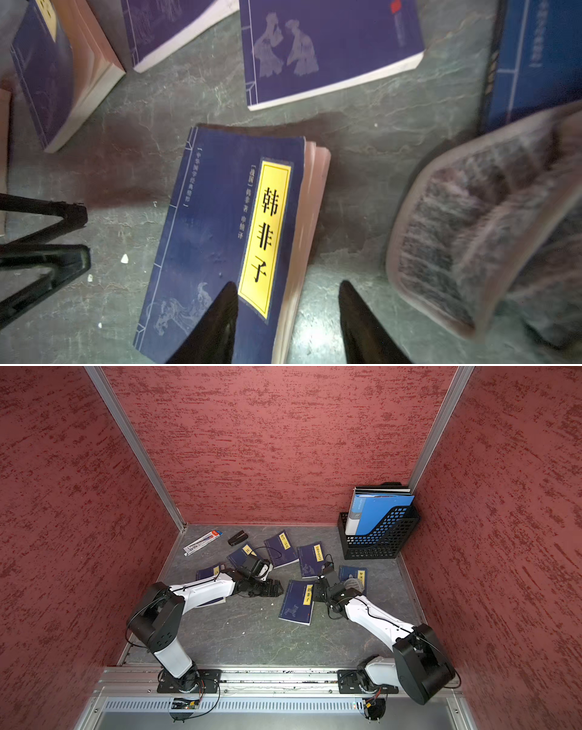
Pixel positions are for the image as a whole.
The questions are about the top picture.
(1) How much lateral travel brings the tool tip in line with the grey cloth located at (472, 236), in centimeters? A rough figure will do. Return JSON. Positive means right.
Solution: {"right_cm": 10}
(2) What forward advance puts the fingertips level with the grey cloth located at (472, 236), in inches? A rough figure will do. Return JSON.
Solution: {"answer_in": 1}
